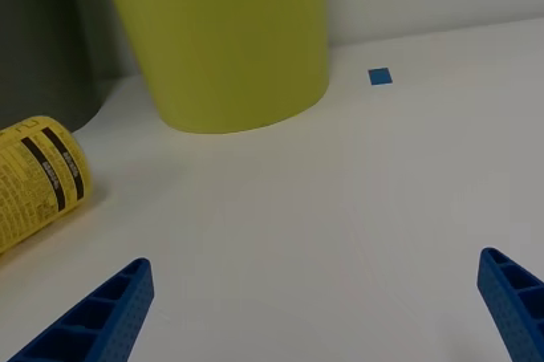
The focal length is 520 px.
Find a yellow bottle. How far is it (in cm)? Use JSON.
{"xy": [40, 171], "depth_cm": 30.2}
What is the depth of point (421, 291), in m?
0.24
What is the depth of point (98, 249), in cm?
30.2
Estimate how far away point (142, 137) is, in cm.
43.3
